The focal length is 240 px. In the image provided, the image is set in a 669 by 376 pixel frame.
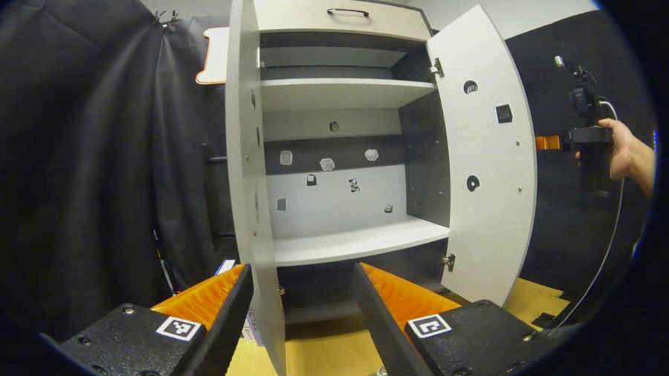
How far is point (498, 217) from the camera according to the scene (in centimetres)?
41.0

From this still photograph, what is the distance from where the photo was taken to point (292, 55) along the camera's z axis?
1.932 feet

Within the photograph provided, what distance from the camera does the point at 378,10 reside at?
18.63 inches

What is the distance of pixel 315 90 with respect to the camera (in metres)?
0.53

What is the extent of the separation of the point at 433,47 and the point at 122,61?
37.44 inches

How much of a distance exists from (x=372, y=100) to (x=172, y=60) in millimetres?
821

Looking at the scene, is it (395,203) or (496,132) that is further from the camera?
(395,203)

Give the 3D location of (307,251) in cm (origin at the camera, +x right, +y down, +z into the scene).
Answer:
(-6.0, 17.3, 54.5)

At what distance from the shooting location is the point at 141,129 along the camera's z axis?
57.8cm

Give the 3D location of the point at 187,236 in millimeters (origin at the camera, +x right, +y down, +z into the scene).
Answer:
(-534, 222, 739)

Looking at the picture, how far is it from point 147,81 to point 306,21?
63.8 cm

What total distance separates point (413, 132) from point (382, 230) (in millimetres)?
363

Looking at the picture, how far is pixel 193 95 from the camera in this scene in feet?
2.34

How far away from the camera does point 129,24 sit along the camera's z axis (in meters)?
0.37

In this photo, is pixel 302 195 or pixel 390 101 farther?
pixel 302 195

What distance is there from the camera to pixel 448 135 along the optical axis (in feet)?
1.78

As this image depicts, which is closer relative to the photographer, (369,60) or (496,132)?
(496,132)

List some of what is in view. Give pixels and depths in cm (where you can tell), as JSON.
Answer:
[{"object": "white cabinet", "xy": [347, 241], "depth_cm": 60.2}, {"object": "cable", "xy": [604, 263]}]
